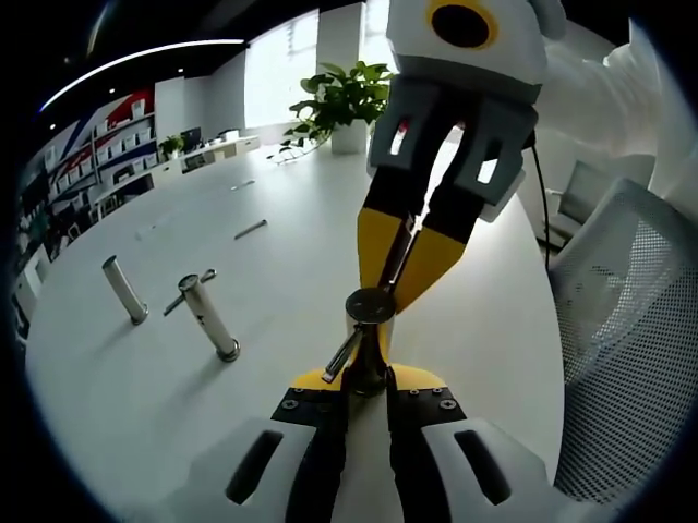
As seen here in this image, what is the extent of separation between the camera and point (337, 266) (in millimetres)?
212

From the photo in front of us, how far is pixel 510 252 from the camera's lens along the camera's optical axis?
246 millimetres

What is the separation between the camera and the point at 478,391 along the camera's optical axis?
11.3 centimetres

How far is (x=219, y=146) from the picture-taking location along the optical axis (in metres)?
2.43

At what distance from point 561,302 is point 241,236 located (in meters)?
0.39

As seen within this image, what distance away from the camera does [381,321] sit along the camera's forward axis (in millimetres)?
83

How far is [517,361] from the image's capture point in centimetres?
12.8

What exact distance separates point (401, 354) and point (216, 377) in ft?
0.40

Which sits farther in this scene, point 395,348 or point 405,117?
point 395,348

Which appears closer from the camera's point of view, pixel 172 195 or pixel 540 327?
pixel 540 327

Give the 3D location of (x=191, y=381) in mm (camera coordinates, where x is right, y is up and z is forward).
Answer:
(-113, -76, 106)

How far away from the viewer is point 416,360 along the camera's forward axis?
0.443ft

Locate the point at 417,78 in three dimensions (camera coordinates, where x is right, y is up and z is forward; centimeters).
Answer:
(2.9, 10.1, 9.2)

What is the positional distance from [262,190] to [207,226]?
15.7 cm

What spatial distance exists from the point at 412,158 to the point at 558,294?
238mm

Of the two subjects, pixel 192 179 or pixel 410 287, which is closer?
pixel 410 287

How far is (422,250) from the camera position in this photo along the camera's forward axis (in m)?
0.09
